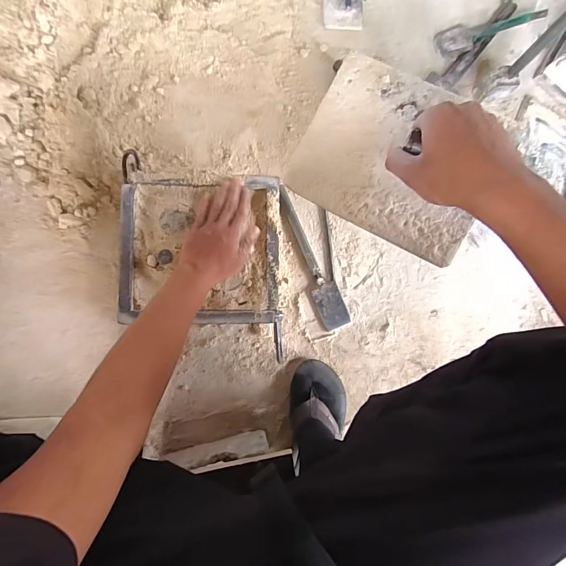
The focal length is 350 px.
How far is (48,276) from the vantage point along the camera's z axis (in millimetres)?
632

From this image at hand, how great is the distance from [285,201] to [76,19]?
49.4cm

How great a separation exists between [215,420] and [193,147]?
1.735 ft

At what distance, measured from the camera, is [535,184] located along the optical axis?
24.8cm

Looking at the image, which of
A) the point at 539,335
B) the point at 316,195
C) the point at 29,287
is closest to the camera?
the point at 539,335

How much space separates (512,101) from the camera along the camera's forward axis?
771 millimetres

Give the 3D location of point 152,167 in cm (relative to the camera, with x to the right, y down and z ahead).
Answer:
(-24.4, -21.6, 66.6)

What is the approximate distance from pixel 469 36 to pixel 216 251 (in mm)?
732

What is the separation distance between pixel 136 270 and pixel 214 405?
0.289m

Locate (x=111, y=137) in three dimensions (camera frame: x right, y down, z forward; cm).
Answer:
(-31.3, -26.5, 65.0)

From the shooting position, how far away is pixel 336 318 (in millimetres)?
678

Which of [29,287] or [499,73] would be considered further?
[499,73]

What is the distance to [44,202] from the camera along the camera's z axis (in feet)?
2.104

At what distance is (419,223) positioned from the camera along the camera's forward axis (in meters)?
0.371

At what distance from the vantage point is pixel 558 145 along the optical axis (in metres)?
0.763

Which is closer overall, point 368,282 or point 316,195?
point 316,195

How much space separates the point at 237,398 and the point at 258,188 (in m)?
0.385

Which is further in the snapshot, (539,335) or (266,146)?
(266,146)

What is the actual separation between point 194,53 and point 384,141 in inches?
20.43

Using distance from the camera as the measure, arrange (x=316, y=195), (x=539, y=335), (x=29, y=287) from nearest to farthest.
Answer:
(x=539, y=335) → (x=316, y=195) → (x=29, y=287)

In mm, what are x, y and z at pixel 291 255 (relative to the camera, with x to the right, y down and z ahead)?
(17, -53, 694)

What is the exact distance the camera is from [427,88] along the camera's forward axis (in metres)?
0.373

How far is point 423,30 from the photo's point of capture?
76.9 centimetres
